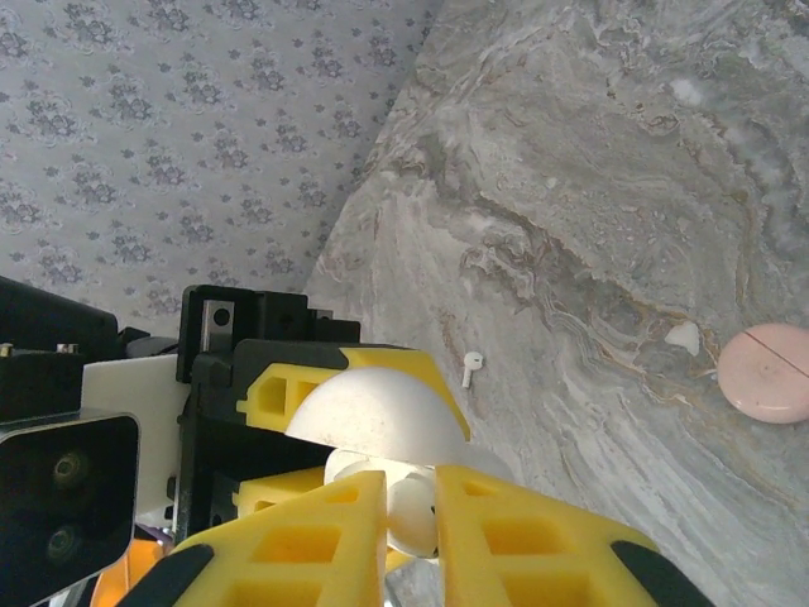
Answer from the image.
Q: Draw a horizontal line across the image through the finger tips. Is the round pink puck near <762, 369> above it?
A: yes
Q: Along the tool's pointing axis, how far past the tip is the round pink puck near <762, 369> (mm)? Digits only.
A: 134
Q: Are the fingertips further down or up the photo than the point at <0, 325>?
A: down
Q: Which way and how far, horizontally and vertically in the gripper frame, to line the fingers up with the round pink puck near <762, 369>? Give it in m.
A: right: 0.175; down: 0.060
